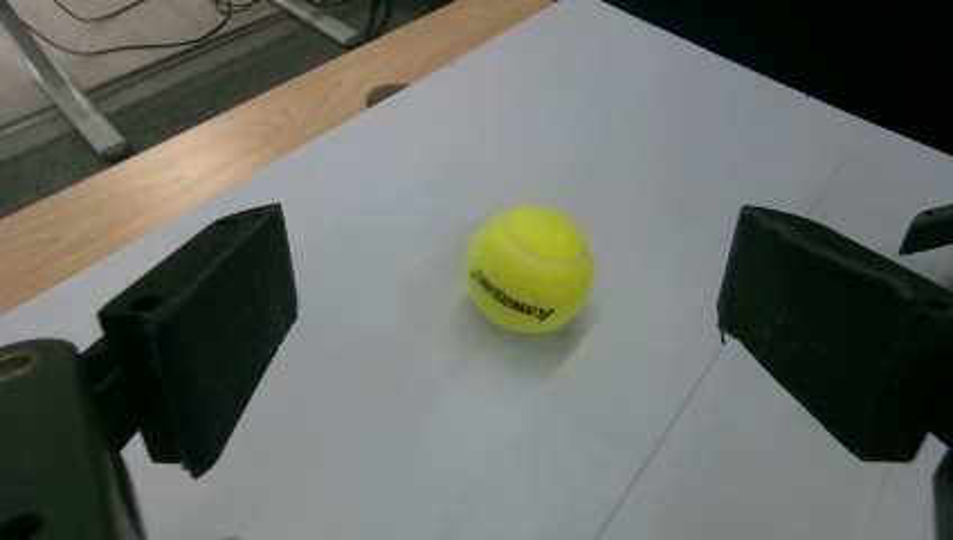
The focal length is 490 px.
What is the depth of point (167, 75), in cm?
150.1
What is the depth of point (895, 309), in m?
0.062
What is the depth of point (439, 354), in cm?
26.3
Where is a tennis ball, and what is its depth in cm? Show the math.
Location: (531, 268)
Edges: (530, 205), (530, 331)
Apparent size = 331 - 205 = 126 px
Physical size ~ 6.3 cm
Distance from the camera = focal length * physical size / apparent size = 490 * 6.3 / 126 = 24.5 cm
